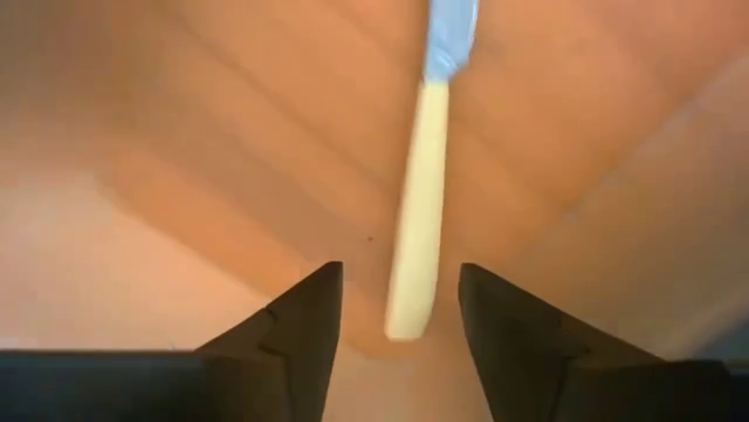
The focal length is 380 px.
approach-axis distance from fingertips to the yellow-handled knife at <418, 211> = 5.2cm
